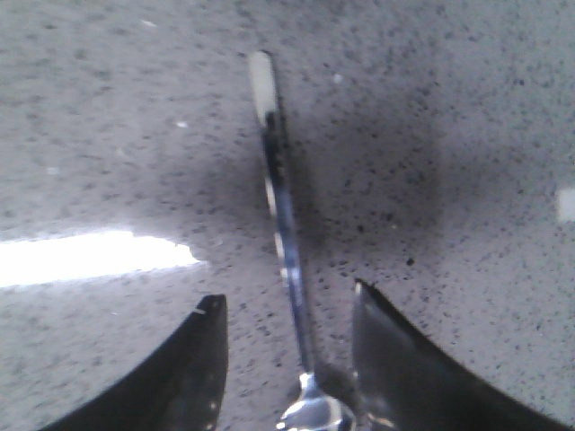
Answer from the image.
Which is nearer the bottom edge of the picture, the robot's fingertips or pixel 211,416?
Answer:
pixel 211,416
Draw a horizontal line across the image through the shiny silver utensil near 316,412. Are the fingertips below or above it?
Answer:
above
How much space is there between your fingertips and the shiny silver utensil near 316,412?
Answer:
around 10.4 centimeters
